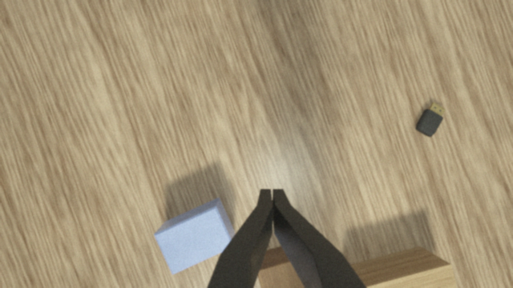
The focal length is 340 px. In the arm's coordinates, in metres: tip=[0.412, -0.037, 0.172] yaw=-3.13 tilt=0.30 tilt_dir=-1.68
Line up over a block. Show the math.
Block: pixel (195, 235)
Spot straight below the gripper: (254, 169)
Offset right in the image ≈ -0.053 m
Offset up in the image ≈ -0.051 m
Image right, in the arm's axes = (cos(yaw), sin(yaw)) = (cos(-3.13), sin(-3.13)) = (-1.000, -0.012)
Image up, in the arm's axes = (-sin(yaw), cos(yaw)) = (0.012, -1.000)
Move = offset right × image right + offset up × image up = -0.053 × (-1.000, -0.012) + (-0.051) × (0.012, -1.000) = (0.052, 0.052) m
Target = tip + move = (0.412, -0.037) + (0.052, 0.052) = (0.464, 0.015) m
Length of the move = √(0.052² + 0.052²) = 0.074 m
Lined up before the move (within 0.02 m)? 0.074 ≥ 0.02, so no
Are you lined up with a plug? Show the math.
Plug: pixel (430, 120)
Spot straight below the gripper: (254, 169)
Offset right in the image ≈ 0.175 m
Offset up in the image ≈ 0.049 m
Image right, in the arm's axes = (cos(yaw), sin(yaw)) = (cos(-3.13), sin(-3.13)) = (-1.000, -0.012)
Image up, in the arm's axes = (-sin(yaw), cos(yaw)) = (0.012, -1.000)
Move = offset right × image right + offset up × image up = 0.175 × (-1.000, -0.012) + 0.049 × (0.012, -1.000) = (-0.174, -0.051) m
Target = tip + move = (0.412, -0.037) + (-0.174, -0.051) = (0.238, -0.088) m
Length of the move = √((-0.174)² + (-0.051)²) = 0.181 m
Lined up (within 0.02 m)? 0.181 ≥ 0.02, so no
